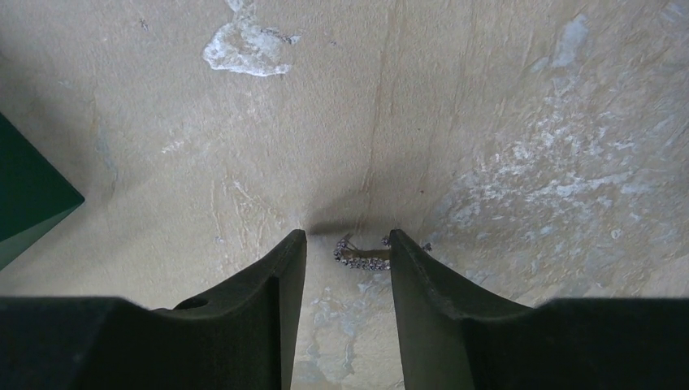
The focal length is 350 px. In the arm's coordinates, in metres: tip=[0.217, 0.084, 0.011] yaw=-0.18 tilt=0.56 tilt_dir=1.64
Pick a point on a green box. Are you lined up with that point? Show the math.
Green box: at (39, 197)
Where the gripper would land: (349, 231)
Gap right in the picture ≈ -0.132 m
Gap up in the picture ≈ 0.016 m
Picture right, in the arm's axes = (cos(yaw), sin(yaw)) = (cos(-0.18), sin(-0.18)) = (0.984, -0.179)
Picture up, in the arm's axes = (-sin(yaw), cos(yaw)) = (0.179, 0.984)
Move = gap right × picture right + gap up × picture up = -0.132 × (0.984, -0.179) + 0.016 × (0.179, 0.984) = (-0.127, 0.039) m
New position = tip + move = (0.217, 0.084) + (-0.127, 0.039) = (0.090, 0.123) m
Length of the move = √((-0.127)² + 0.039²) = 0.133 m
Lined up (within 0.02 m)? 0.133 ≥ 0.02, so no
